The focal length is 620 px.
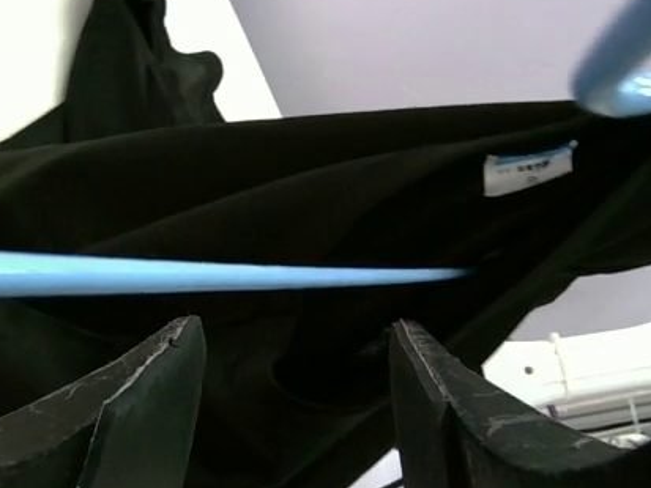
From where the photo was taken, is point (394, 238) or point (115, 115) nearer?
point (394, 238)

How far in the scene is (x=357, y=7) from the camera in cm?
68.8

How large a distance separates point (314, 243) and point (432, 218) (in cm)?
4.0

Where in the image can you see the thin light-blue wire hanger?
(139, 273)

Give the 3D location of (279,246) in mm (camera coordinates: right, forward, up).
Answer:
(-15, 205, -1)

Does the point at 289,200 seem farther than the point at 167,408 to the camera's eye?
Yes

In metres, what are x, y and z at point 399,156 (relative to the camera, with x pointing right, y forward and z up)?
(0.023, 0.197, 0.028)

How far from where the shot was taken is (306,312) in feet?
0.71

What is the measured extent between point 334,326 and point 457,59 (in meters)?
0.54

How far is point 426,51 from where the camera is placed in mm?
690

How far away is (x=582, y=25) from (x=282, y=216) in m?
0.57

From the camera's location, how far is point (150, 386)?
0.10 metres

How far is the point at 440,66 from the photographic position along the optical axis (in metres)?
0.69

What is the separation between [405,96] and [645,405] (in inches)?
17.13

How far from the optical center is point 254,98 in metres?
0.63

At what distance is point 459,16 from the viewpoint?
669 mm

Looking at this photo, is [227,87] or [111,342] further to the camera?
[227,87]

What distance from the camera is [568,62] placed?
66.1 centimetres
